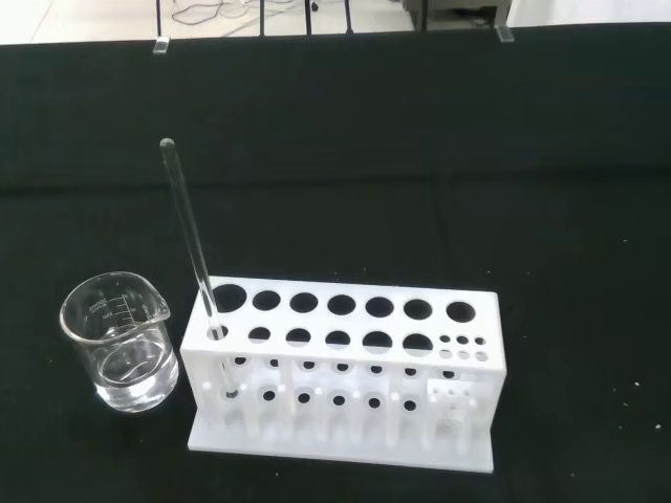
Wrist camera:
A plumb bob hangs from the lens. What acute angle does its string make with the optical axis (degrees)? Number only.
44
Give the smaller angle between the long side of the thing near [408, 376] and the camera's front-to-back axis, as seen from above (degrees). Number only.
84
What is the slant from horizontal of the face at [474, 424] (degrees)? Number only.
83
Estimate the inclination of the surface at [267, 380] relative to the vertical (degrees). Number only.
85
